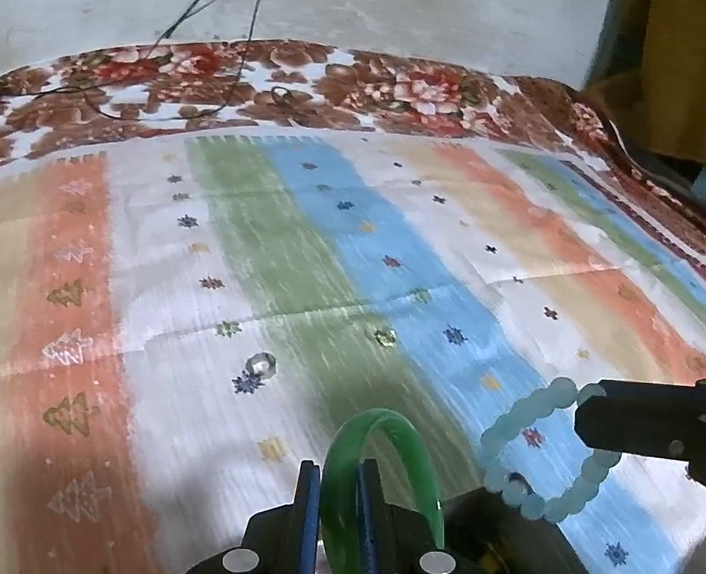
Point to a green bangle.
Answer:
(408, 447)

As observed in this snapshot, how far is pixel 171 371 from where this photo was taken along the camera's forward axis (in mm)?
312

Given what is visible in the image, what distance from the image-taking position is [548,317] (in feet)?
1.53

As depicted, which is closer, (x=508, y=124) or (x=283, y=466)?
(x=283, y=466)

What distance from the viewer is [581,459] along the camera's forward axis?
0.32 metres

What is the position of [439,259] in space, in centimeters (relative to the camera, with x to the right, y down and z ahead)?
(9.6, -3.2, 50.4)

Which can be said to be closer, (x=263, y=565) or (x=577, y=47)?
(x=263, y=565)

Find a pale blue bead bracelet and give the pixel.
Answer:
[515, 429]

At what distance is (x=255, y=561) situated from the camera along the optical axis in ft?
0.23

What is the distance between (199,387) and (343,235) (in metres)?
0.26

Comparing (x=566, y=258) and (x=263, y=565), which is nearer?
(x=263, y=565)

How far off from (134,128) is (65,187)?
207 millimetres

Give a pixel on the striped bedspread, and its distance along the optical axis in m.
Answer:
(93, 351), 0.310 m

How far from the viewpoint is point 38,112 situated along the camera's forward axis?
0.64 metres

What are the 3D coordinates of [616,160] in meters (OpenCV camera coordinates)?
(0.731, -0.385, 1.095)

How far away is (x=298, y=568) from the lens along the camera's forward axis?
72 mm

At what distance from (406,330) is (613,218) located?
648 mm

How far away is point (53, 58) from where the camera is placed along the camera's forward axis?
0.78 metres

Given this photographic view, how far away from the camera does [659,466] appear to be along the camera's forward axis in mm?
318

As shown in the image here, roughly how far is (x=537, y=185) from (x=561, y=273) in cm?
32.0
